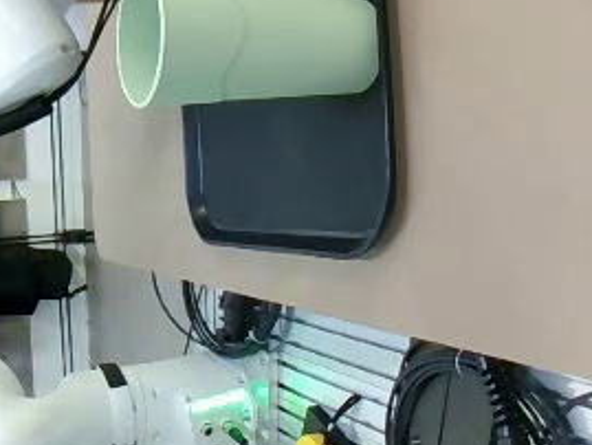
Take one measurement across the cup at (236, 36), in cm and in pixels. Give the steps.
Real span ≈ 17.0 cm
Endpoints: (117, 36), (377, 36)
Apparent span = 377 - 117 = 260 px
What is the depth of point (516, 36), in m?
0.385
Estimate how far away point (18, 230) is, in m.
4.304
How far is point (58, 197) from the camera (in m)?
4.367
